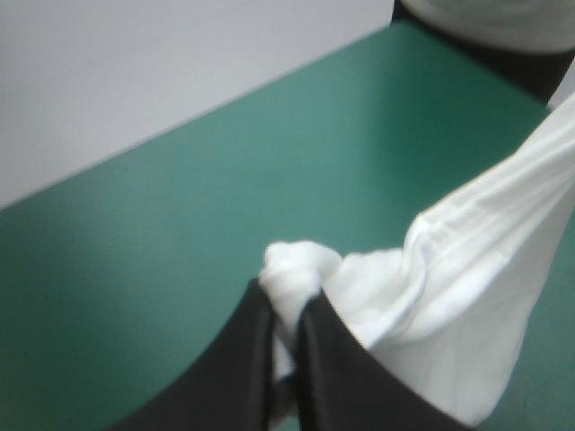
Operator: which is nearer, point x=66, y=338 or point x=558, y=395
Robot: point x=558, y=395
Operator: Less than 50 centimetres between the lens and point x=202, y=192? Yes or no?
Robot: no
Operator: Of point x=18, y=279 and point x=340, y=356, which lies nearer to the camera?
Robot: point x=340, y=356
